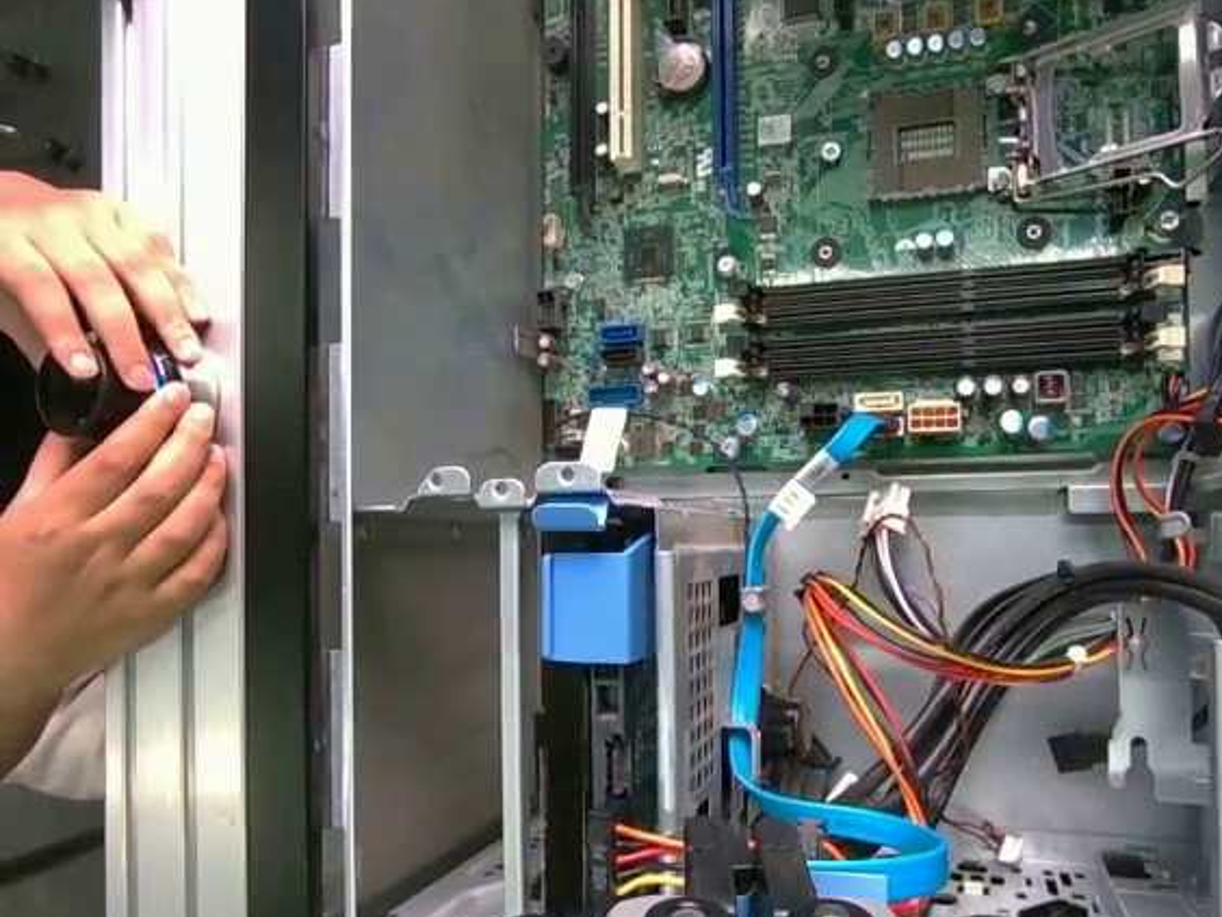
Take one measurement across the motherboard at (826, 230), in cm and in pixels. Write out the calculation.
True size ≈ 24.1 cm
Opposite edges: (544, 230), (1179, 230)
Size in the image = 1179 − 544 = 635 px
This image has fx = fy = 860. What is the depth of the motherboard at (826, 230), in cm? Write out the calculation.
Distance = focal length × true size ÷ size in the image = 860 × 24.1 ÷ 635 = 32.6 cm
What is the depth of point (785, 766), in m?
0.32
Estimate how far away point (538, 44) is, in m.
0.37
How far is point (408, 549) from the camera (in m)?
0.28
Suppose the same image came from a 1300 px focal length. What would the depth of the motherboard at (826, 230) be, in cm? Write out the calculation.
Distance = focal length × true size ÷ size in the image = 1300 × 24.1 ÷ 635 = 49.3 cm
